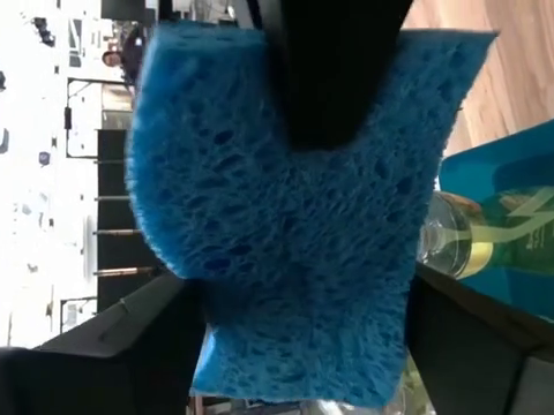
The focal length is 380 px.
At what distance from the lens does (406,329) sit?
97 mm

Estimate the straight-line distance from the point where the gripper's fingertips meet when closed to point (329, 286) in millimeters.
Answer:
19

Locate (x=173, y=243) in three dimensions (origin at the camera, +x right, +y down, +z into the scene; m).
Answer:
(-0.022, 0.008, 0.079)

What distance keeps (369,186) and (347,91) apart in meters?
0.02

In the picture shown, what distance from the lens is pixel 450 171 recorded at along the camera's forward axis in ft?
1.34

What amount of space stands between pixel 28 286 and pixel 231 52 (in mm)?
4554

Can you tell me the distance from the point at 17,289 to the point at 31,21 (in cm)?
283.5

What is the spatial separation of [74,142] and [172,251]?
463.5cm

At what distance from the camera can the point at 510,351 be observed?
6.3 cm

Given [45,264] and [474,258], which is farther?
[45,264]

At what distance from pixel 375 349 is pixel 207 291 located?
0.05 meters

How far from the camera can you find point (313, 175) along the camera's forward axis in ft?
0.25

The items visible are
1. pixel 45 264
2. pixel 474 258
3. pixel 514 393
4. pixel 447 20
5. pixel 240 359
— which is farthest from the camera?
pixel 45 264

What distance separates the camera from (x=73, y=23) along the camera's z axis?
408.3cm

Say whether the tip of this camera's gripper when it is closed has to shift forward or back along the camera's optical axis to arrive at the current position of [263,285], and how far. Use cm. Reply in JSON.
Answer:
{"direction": "back", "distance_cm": 2.1}

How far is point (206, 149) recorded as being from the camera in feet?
0.23

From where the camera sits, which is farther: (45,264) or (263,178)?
(45,264)

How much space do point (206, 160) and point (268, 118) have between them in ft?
0.05

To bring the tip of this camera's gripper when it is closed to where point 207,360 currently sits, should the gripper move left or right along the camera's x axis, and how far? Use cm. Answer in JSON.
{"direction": "left", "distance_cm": 2.7}

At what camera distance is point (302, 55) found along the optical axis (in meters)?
0.06

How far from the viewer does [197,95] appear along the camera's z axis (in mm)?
66

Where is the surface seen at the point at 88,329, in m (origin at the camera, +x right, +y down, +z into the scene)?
(-0.032, 0.020, 0.062)

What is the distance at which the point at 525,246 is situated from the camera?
9.95 inches

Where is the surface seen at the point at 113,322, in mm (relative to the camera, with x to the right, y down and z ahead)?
(-28, 20, 64)

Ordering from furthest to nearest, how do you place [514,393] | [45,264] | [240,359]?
[45,264] > [240,359] > [514,393]

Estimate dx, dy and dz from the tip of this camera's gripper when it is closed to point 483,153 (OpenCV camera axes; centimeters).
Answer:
(19.9, -7.4, 26.9)

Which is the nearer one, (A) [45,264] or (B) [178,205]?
(B) [178,205]
